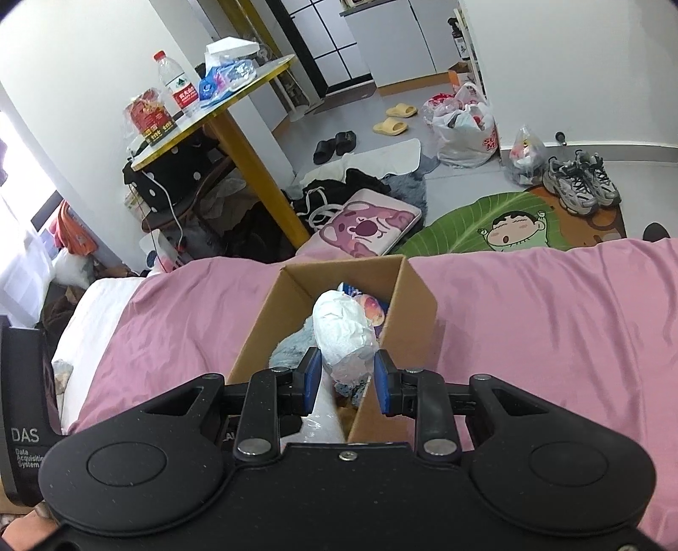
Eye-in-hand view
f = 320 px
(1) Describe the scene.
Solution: A black gripper with blue fingertips is over an open cardboard box on a bed with a pink sheet. Beyond the bed are a cluttered yellow-legged table, shoes, slippers, plastic bags and a cartoon mat on the floor.
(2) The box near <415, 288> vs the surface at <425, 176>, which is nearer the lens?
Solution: the box near <415, 288>
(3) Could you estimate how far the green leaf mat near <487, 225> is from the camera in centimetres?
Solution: 96.0 centimetres
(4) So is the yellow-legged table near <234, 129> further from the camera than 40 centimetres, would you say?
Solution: yes
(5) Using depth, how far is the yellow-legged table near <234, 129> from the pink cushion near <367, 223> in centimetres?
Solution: 52.4 centimetres
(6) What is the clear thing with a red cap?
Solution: It is a plastic bottle with a red label.
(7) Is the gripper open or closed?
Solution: Partly open, around a white bundle
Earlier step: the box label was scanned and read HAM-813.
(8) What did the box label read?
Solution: The box label read HAM-813.
